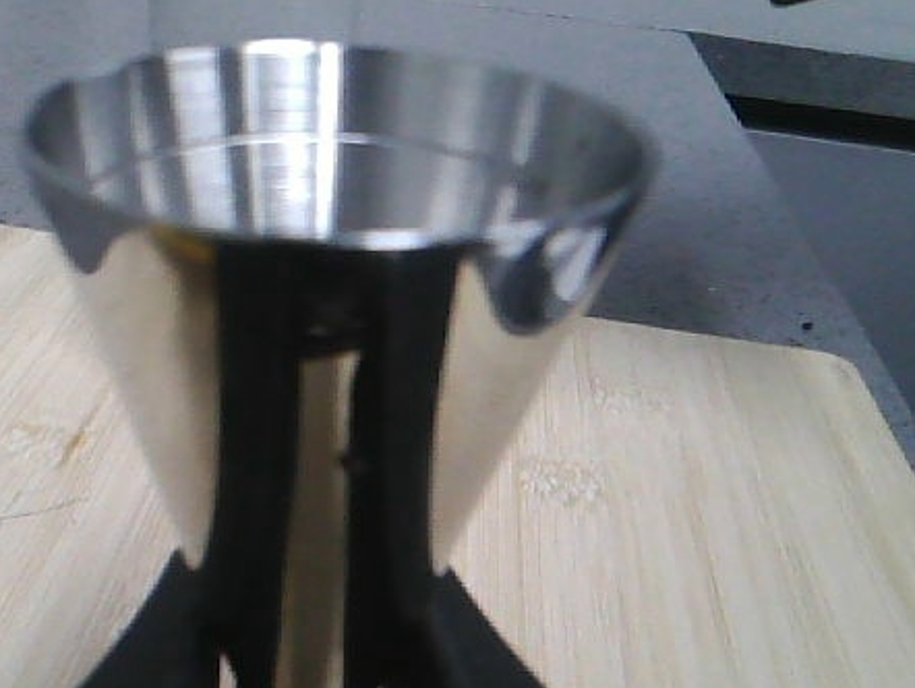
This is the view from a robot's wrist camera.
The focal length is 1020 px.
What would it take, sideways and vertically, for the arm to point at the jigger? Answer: Just 0.1 cm to the right and 5.6 cm up.
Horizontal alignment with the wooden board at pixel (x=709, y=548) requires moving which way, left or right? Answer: The wooden board? right.
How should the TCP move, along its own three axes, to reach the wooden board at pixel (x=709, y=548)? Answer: Using the gripper's own axes, the move from the fingertips to the wooden board at pixel (x=709, y=548) is 9.1 cm to the right, 5.3 cm down and 10.0 cm forward.
